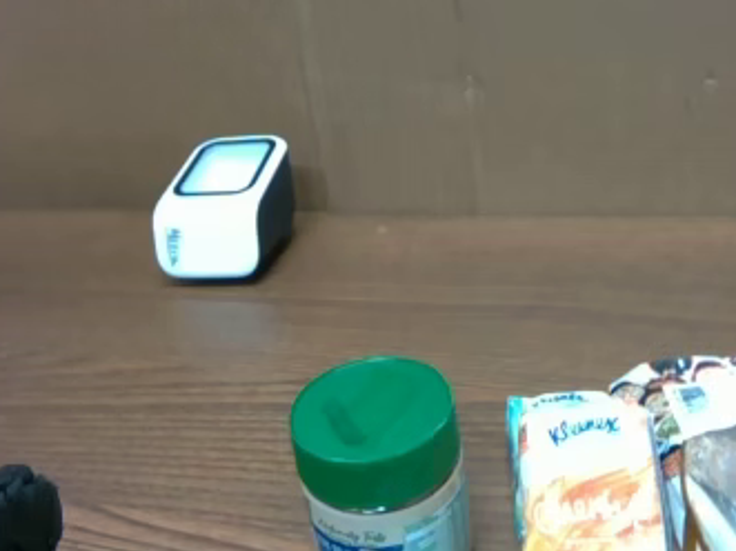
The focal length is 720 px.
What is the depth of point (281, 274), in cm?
58.6
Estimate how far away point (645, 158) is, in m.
0.587
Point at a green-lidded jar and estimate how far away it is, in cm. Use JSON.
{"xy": [376, 443], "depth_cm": 26.1}
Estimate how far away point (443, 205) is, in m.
0.659
